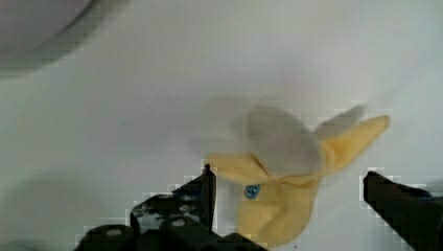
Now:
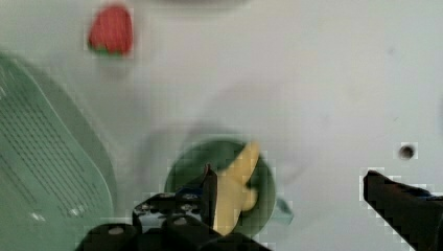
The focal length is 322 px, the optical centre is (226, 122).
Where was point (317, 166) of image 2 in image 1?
out of view
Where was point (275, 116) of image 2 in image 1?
out of view
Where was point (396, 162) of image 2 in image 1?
out of view
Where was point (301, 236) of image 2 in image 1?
out of view
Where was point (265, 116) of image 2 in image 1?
out of view
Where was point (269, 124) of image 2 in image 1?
out of view
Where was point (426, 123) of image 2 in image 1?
out of view
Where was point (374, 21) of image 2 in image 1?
out of view
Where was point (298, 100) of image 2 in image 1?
out of view
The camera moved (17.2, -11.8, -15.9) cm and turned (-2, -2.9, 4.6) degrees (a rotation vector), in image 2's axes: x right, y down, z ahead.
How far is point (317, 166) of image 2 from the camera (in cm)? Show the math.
In image 1: out of view, so can't triangulate
Estimated depth ≈ 37.7 cm
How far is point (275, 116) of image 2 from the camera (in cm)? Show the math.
In image 1: out of view, so can't triangulate
Estimated depth ≈ 38.6 cm
